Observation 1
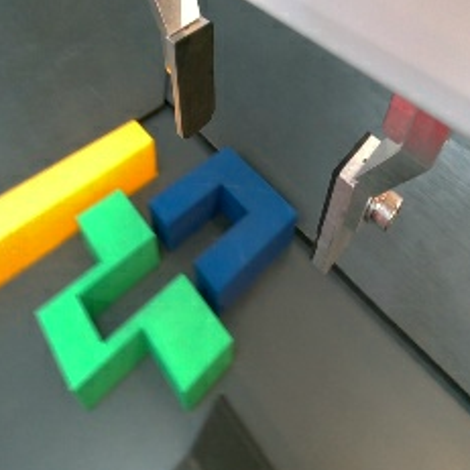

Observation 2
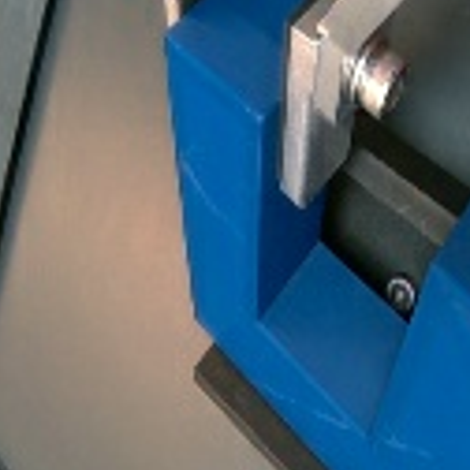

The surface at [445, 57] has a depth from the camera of nineteen centimetres.
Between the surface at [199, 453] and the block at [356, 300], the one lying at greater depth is the surface at [199, 453].
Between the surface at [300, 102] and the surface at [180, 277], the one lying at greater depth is the surface at [180, 277].
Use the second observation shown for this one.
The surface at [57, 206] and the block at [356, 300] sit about seventeen centimetres from each other.
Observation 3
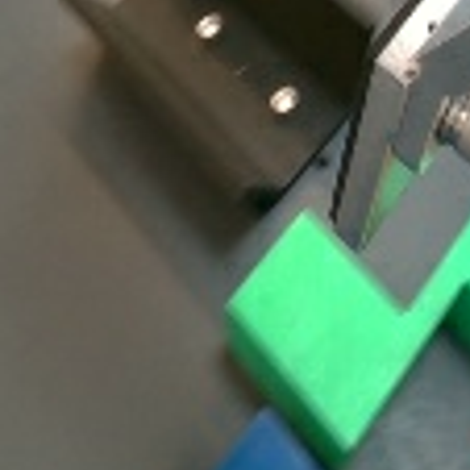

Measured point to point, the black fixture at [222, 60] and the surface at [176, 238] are eight centimetres apart.
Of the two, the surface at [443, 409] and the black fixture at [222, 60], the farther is the black fixture at [222, 60].
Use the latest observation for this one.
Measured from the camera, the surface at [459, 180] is thirty-one centimetres away.
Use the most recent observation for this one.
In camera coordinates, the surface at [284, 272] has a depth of twenty-six centimetres.
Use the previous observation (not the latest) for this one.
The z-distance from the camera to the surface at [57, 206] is twenty-nine centimetres.
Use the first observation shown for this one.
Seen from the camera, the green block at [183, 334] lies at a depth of twenty-three centimetres.
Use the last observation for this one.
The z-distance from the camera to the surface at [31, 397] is twenty-six centimetres.
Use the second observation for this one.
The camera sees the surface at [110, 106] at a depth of twenty-seven centimetres.
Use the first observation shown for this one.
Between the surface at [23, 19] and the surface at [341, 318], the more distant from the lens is the surface at [23, 19].
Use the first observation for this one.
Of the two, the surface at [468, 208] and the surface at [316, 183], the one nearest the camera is the surface at [468, 208].
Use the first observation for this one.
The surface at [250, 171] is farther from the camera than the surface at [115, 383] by eight centimetres.
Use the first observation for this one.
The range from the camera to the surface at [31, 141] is thirty-four centimetres.
